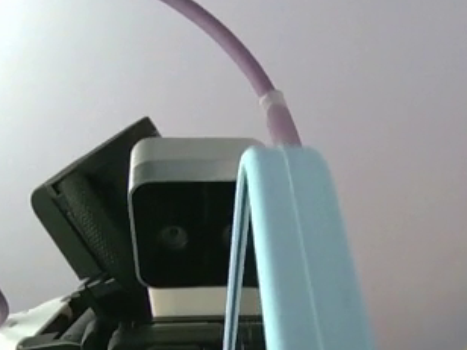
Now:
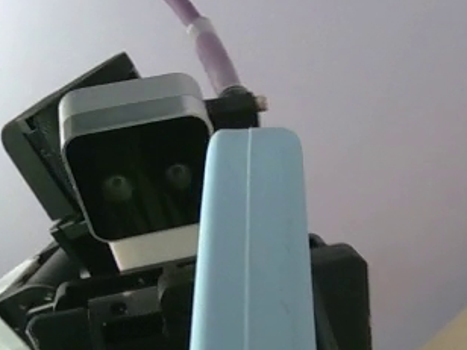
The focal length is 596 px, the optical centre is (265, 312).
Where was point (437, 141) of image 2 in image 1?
[435, 201]
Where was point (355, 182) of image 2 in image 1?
[353, 231]
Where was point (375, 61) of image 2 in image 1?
[383, 119]
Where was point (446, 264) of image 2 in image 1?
[432, 318]
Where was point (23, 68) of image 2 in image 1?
[41, 87]
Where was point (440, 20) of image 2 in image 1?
[449, 88]
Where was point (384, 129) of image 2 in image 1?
[385, 184]
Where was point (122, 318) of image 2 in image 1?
moved
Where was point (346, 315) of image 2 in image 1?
moved
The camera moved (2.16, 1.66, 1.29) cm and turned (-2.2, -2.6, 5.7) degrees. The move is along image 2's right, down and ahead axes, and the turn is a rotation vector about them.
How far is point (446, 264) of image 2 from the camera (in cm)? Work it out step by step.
In image 1: (432, 318)
Lens distortion: small
With the camera's turn undone = (432, 318) rotated by (2.2, 2.6, -5.7) degrees = (460, 277)
Shift in x = 460 - 446 = 14 px
Pixels from centre = 460 - 265 = 195 px
Depth = (focal length * move right - pixels from centre * move ahead) / shift = (596 * 2.16 - 195 * 1.29) / 14 = (1287.36 - 251.55) / 14 = 1035.81 / 14 = 74.0 cm
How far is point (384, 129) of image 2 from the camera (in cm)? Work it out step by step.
In image 1: (385, 184)
Lens distortion: small
With the camera's turn undone = (385, 184) rotated by (2.2, 2.6, -5.7) degrees = (400, 146)
Shift in y = 146 - 129 = 17 px
Pixels from centre = 146 - 312 = -166 px
Depth = (focal length * move down - pixels from centre * move ahead) / shift = (596 * 1.66 - (-166) * 1.29) / 17 = (989.36 - (-214.14)) / 17 = 1203.5 / 17 = 70.8 cm
